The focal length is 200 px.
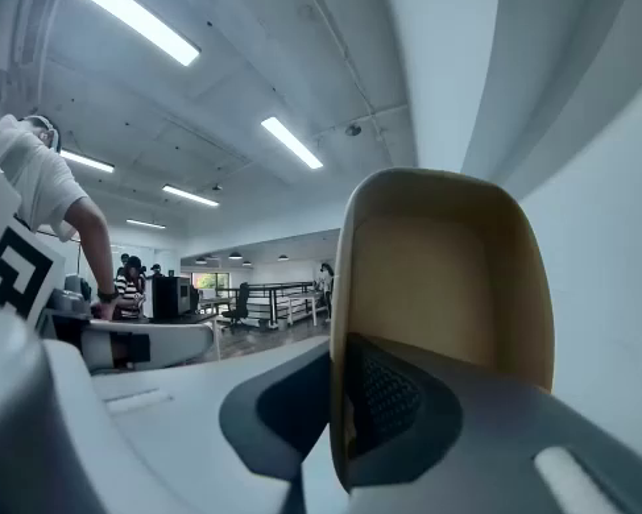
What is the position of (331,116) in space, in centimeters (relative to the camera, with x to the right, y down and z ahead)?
(8.6, -172.0, 211.7)

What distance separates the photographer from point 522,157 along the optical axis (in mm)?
346

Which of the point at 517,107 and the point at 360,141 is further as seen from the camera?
the point at 360,141

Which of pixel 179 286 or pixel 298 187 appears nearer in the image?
pixel 179 286

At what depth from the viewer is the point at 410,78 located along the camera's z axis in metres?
1.048

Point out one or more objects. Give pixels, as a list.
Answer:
- container (448, 264)

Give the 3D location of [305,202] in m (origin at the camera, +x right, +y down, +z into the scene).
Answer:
(-0.357, -1.178, 4.227)

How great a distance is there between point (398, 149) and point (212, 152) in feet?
10.251

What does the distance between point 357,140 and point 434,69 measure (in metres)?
2.307

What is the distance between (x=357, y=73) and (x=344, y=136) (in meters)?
1.026

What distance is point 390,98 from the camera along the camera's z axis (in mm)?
1721

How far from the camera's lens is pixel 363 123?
2.177 m

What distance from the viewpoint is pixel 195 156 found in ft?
10.187

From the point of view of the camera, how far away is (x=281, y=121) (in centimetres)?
188.0

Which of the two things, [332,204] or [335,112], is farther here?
[332,204]

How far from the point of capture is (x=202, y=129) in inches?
93.80

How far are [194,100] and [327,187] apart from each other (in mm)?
2764

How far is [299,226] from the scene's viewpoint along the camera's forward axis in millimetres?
4295
